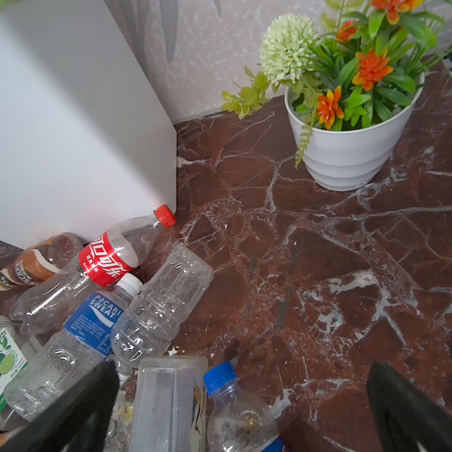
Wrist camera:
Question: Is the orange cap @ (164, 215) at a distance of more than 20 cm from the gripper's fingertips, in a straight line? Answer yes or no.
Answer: yes

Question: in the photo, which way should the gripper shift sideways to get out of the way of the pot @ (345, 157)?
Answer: left

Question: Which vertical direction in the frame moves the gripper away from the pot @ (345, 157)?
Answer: down

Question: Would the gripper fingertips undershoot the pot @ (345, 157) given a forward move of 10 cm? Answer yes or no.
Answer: yes

